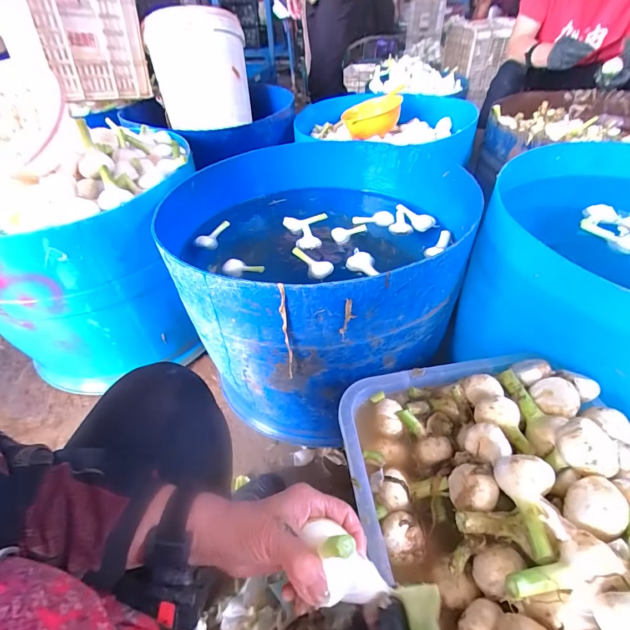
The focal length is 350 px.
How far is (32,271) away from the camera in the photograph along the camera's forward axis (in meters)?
0.62

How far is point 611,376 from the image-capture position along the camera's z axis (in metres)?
0.49

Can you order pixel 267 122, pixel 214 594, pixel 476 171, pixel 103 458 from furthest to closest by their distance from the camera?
pixel 476 171 → pixel 267 122 → pixel 214 594 → pixel 103 458

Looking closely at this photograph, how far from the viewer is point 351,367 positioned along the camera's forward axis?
56.3cm

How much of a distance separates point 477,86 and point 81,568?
2.63m

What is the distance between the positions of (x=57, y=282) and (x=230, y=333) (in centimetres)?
36.2

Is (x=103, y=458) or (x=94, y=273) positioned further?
(x=94, y=273)

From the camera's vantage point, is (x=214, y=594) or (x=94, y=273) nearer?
(x=214, y=594)

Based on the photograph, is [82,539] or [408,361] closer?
[82,539]

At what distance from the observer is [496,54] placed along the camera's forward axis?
1959mm

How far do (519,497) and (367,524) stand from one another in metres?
0.16

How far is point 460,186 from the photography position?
700 mm

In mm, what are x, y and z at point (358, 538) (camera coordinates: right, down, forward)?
(37, 187, 291)

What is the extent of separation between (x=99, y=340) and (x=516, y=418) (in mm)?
791

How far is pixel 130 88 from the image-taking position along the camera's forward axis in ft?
3.88

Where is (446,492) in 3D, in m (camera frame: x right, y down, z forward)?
(0.160, 0.216, 0.422)

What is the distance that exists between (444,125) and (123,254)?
1140mm

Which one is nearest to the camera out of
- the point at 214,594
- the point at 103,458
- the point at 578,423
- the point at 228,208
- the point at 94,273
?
the point at 103,458

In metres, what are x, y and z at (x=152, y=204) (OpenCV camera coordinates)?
(-0.296, -0.201, 0.629)

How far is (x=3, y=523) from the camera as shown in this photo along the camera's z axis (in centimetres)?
24.9

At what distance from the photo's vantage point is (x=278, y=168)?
882 millimetres

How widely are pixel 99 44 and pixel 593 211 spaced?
1414mm

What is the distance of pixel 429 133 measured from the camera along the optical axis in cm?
123.2
